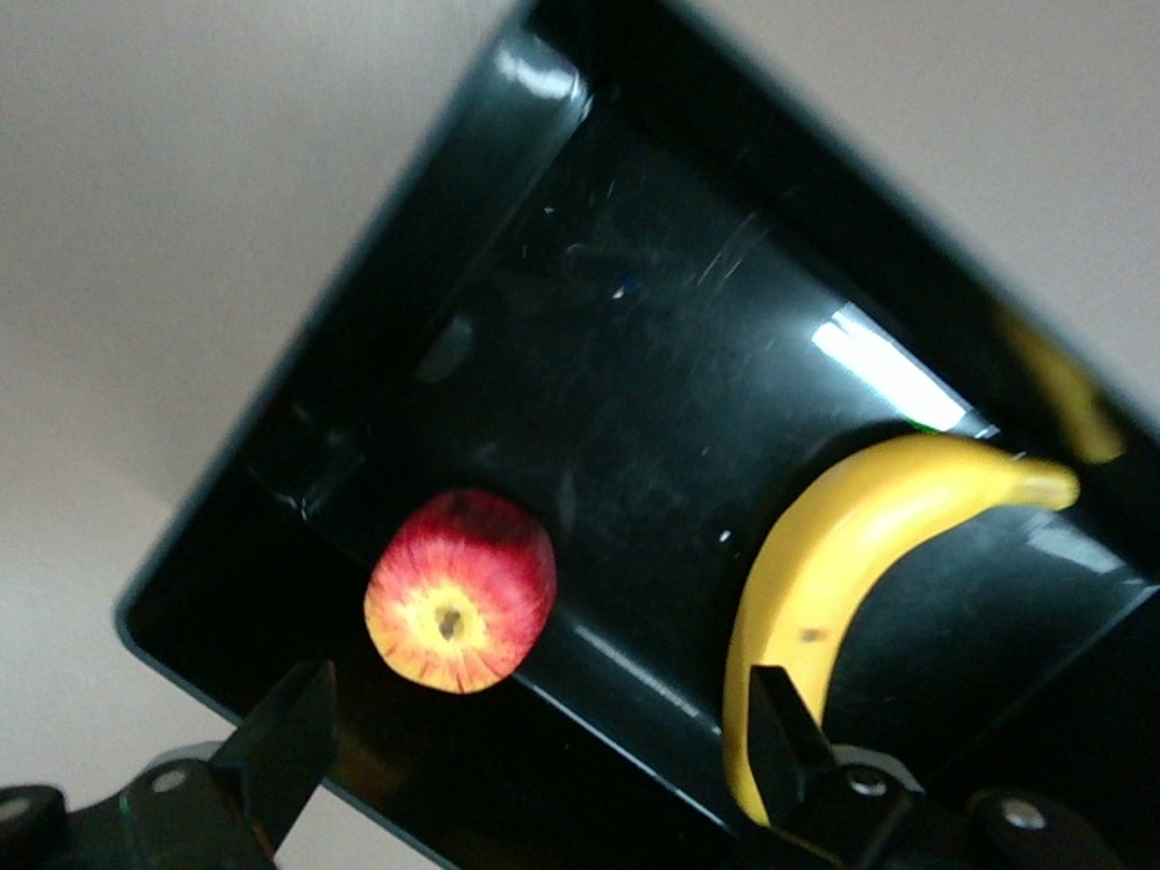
Sweeping the red apple farther from the banana: fingers go on which side of the red apple, right or left, in the camera view?
Right

If you nudge a selection box from the banana to the red apple on this image using arrow keys, do you press right or left?
Left

